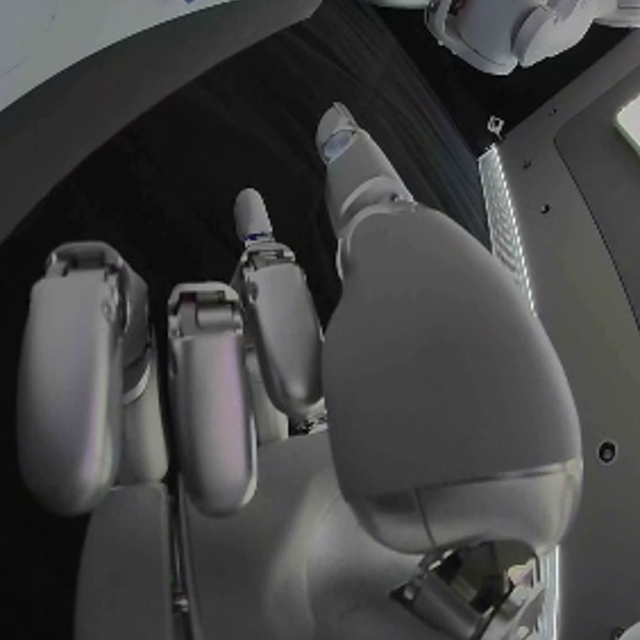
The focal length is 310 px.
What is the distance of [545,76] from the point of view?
2.014m

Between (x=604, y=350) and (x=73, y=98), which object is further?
(x=604, y=350)

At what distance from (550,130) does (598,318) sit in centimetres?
157.7

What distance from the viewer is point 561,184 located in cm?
181.3

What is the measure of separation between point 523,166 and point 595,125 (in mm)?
727

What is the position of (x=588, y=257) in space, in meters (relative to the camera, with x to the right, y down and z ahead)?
(1.729, -0.248, 1.494)

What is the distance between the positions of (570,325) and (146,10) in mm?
2115

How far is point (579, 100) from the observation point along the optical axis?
1848 millimetres

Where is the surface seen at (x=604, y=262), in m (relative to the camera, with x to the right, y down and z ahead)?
(1.775, -0.208, 1.397)

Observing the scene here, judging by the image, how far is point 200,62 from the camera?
335 mm

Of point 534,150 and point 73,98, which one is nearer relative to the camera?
point 73,98

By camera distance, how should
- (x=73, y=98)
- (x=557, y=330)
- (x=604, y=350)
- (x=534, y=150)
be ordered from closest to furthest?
(x=73, y=98) < (x=604, y=350) < (x=557, y=330) < (x=534, y=150)

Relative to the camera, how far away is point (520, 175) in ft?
7.079

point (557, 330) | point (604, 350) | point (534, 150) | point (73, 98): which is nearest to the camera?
point (73, 98)

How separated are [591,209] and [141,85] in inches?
97.89

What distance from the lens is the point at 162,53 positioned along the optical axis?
9.59 inches

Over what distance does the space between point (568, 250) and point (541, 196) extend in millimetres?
521

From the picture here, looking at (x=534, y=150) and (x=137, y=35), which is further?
(x=534, y=150)

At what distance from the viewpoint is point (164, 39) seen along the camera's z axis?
229mm

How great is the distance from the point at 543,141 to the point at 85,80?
307.6cm

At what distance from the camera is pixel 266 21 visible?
0.420 metres

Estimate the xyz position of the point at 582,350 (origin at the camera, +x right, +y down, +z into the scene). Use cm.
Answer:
(148.7, 20.6, 137.8)

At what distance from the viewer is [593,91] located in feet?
5.731
